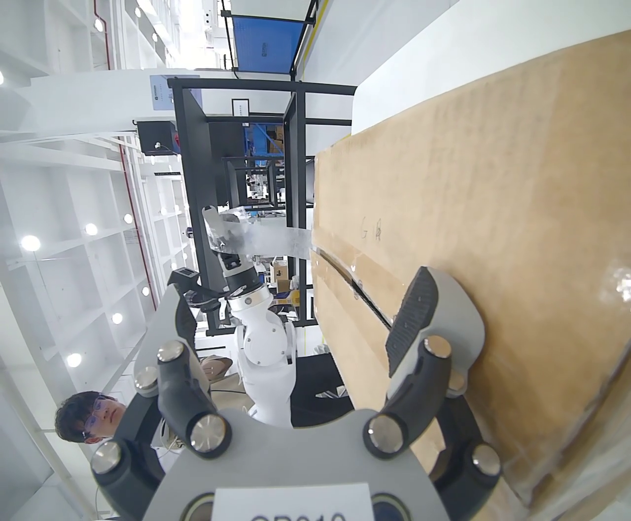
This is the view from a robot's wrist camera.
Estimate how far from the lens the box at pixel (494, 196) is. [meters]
0.081 m
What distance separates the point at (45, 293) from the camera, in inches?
113.6 in
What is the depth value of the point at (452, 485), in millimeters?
61 mm
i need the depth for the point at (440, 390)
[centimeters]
6.7 cm
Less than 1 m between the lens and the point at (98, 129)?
Nope
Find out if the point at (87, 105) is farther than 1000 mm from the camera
Yep
